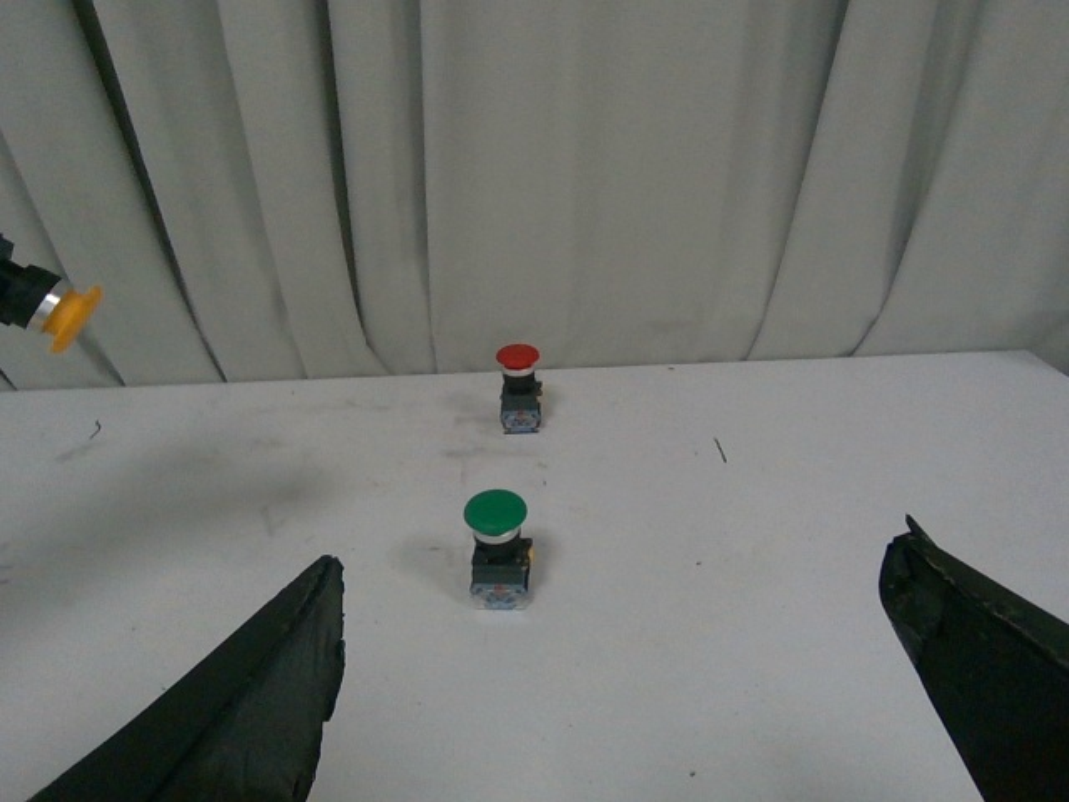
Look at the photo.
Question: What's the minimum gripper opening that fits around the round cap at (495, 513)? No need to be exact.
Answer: ~4 cm

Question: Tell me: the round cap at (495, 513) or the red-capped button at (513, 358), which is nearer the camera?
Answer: The round cap

